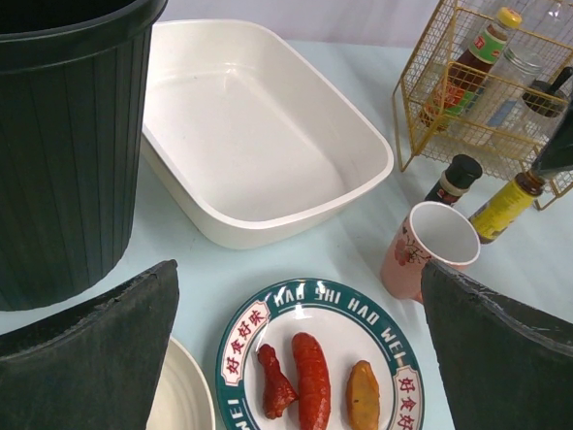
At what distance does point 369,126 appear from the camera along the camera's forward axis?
1.799 ft

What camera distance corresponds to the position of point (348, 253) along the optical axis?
1.673 feet

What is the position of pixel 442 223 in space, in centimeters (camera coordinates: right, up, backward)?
(17.4, -1.0, -45.6)

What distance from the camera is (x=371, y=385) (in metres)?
0.387

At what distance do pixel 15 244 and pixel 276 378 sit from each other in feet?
0.751

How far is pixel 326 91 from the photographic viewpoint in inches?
23.21

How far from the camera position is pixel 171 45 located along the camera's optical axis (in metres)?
0.599

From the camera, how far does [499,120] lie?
0.629 meters

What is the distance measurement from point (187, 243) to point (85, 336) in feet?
1.246

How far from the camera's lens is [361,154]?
0.562 m

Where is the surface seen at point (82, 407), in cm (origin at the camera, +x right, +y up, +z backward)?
(-4.2, -4.0, -8.7)

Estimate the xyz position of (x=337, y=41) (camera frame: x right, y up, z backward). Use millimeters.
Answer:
(106, 357, -854)

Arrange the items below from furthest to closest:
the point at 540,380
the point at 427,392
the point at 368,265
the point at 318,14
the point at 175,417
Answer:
the point at 318,14
the point at 368,265
the point at 427,392
the point at 175,417
the point at 540,380

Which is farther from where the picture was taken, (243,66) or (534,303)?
(243,66)

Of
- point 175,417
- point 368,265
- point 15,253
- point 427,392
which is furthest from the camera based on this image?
point 368,265

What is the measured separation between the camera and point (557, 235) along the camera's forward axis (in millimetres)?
641

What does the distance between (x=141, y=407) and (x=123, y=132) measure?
217 millimetres

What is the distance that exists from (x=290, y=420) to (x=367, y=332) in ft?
0.402

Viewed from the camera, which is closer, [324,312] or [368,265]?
[324,312]

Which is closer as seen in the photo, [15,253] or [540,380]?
[540,380]

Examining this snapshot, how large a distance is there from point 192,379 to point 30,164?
0.210m

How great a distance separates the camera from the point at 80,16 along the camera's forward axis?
0.351 metres

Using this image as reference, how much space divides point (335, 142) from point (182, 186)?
0.858 feet
